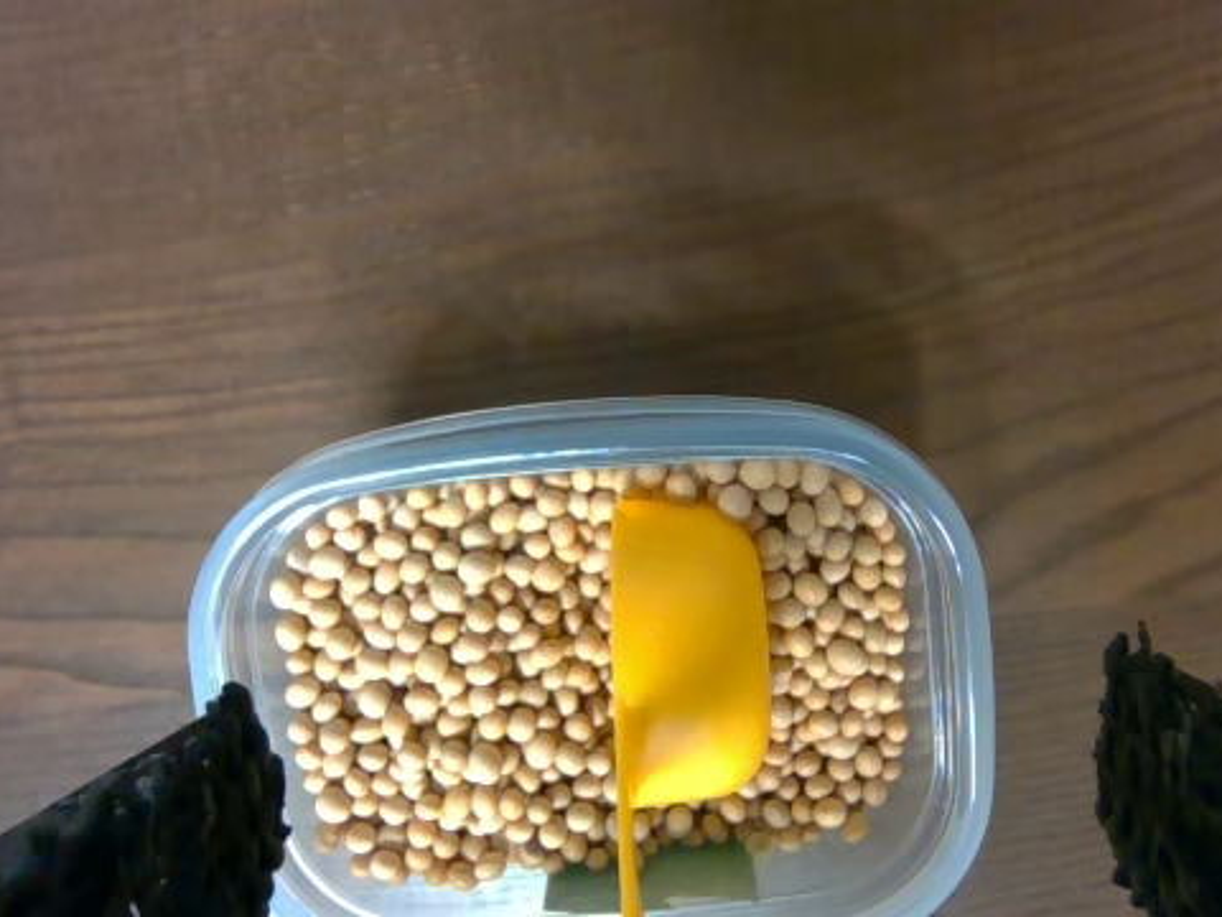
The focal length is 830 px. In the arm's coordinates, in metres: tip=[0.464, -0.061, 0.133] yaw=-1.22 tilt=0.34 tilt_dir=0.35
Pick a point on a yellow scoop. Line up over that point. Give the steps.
Yellow scoop: pixel (688, 597)
Where the gripper would land: (662, 600)
Offset right in the image ≈ 0.005 m
Offset up in the image ≈ 0.000 m
Image right, in the arm's axes = (cos(yaw), sin(yaw)) = (cos(-1.22), sin(-1.22)) = (0.344, -0.939)
Image up, in the arm's axes = (-sin(yaw), cos(yaw)) = (0.939, 0.344)
Move = offset right × image right + offset up × image up = 0.005 × (0.344, -0.939) + 0.000 × (0.939, 0.344) = (0.002, -0.005) m
Target = tip + move = (0.464, -0.061) + (0.002, -0.005) = (0.466, -0.066) m
Length of the move = √(0.002² + (-0.005)²) = 0.005 m
Lined up to begin with (within 0.02 m)? 0.005 < 0.02, so yes
